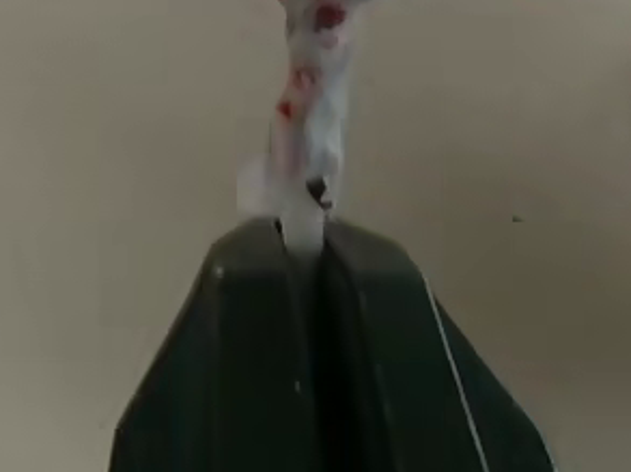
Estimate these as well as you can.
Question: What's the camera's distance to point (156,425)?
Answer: 62 mm

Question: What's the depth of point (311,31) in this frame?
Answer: 91 mm

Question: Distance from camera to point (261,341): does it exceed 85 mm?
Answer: No

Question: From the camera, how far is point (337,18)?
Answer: 91 mm

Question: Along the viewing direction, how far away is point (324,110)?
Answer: 92 mm

